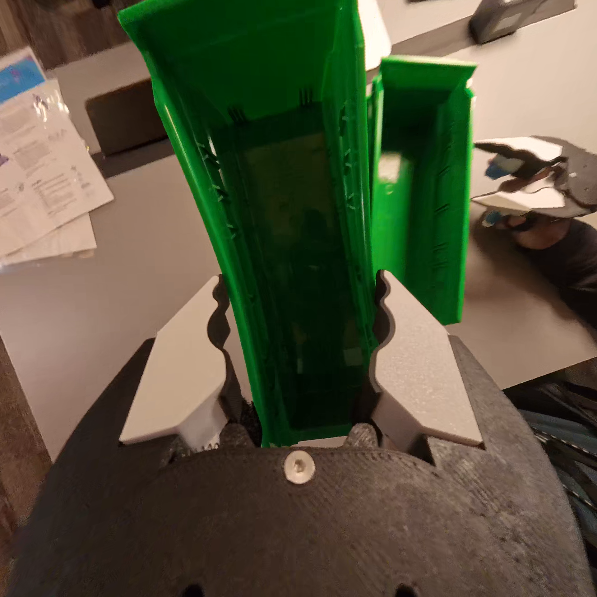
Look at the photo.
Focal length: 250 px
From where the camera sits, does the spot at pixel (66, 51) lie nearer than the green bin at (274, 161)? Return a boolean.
False

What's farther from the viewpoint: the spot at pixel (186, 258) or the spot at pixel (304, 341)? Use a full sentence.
Of the pair the spot at pixel (186, 258) and the spot at pixel (304, 341), the one farther out is the spot at pixel (186, 258).

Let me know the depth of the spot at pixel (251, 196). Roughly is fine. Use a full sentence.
By my estimate, the spot at pixel (251, 196) is 0.21 meters from the camera.

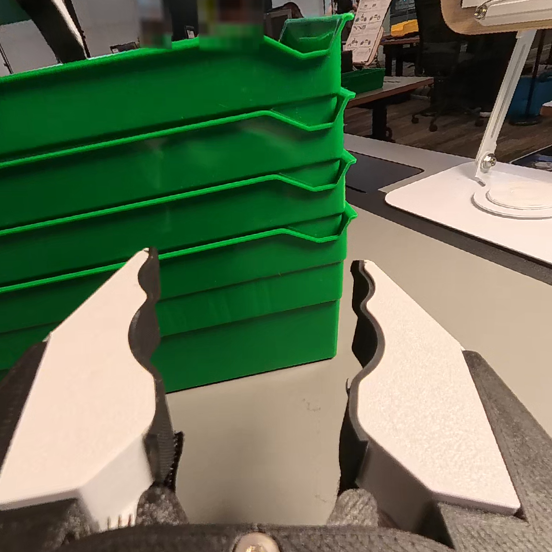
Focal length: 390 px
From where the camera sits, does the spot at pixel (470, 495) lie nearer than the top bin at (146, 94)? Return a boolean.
True

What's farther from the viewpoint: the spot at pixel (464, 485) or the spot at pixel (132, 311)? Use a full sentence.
Of the pair the spot at pixel (464, 485) and the spot at pixel (132, 311), the one farther out is the spot at pixel (132, 311).

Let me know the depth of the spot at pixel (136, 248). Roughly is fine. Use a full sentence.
By my estimate, the spot at pixel (136, 248) is 0.18 meters from the camera.

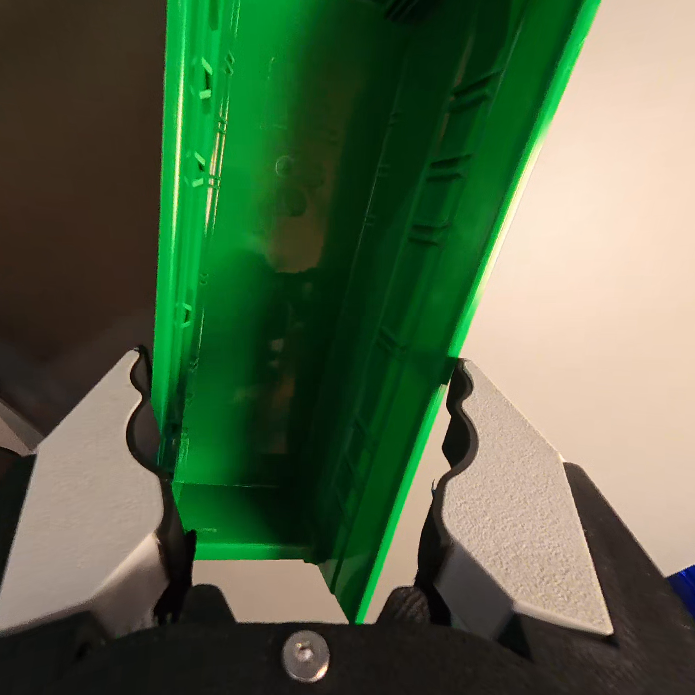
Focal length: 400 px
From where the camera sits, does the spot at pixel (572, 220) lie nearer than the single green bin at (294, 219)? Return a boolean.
False

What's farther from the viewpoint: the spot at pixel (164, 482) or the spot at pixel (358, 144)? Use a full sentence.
Of the pair the spot at pixel (164, 482) and the spot at pixel (358, 144), the one farther out is the spot at pixel (358, 144).

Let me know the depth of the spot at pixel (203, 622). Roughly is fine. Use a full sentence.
By my estimate, the spot at pixel (203, 622) is 0.05 meters from the camera.

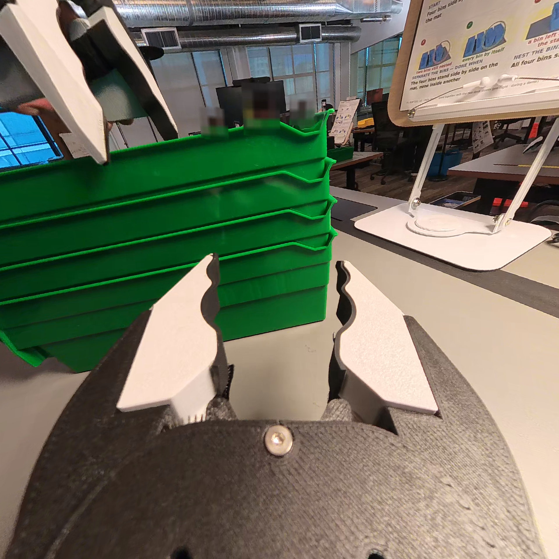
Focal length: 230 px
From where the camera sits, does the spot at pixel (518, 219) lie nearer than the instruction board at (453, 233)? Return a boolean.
False

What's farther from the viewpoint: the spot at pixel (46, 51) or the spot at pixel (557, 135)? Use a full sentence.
Of the pair the spot at pixel (46, 51) and the spot at pixel (557, 135), the one farther out is the spot at pixel (557, 135).

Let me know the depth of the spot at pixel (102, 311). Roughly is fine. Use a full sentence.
By my estimate, the spot at pixel (102, 311) is 0.19 meters from the camera.

